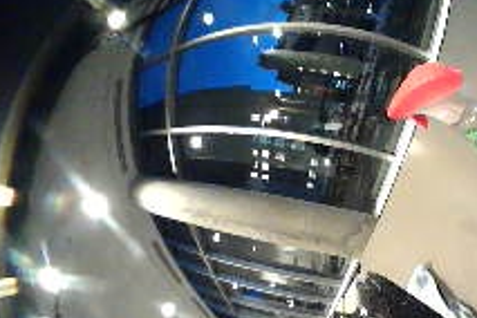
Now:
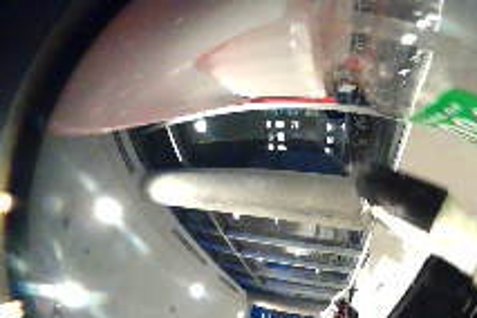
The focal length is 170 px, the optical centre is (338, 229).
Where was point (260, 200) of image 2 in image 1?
[250, 220]
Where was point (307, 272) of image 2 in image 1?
[283, 303]
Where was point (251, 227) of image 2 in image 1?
[233, 249]
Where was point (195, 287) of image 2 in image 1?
[167, 307]
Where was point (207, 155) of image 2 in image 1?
[196, 171]
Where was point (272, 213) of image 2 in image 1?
[259, 235]
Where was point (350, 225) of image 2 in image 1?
[335, 250]
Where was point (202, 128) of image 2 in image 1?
[197, 144]
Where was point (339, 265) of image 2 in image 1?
[317, 295]
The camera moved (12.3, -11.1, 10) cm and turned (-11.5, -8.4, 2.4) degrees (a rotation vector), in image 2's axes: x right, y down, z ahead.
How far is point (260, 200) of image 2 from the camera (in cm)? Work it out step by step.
In image 1: (250, 220)
Lens distortion: too large to triangulate
Depth by eye: about 177.1 cm
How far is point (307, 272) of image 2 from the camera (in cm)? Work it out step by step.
In image 1: (283, 303)
Lens distortion: too large to triangulate
Depth by eye: about 520.0 cm
